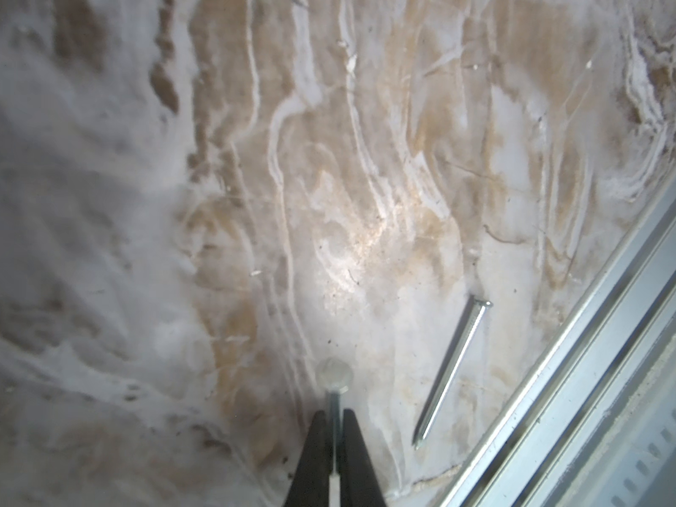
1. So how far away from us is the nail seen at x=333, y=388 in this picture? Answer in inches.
approximately 4 in
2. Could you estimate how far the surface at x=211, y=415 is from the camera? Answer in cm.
approximately 8 cm
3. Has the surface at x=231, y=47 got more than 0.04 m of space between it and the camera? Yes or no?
yes
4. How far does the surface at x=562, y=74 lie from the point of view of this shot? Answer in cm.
approximately 10 cm
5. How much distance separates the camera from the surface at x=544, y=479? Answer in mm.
approximately 135 mm
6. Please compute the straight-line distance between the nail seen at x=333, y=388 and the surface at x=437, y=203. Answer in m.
approximately 0.07 m
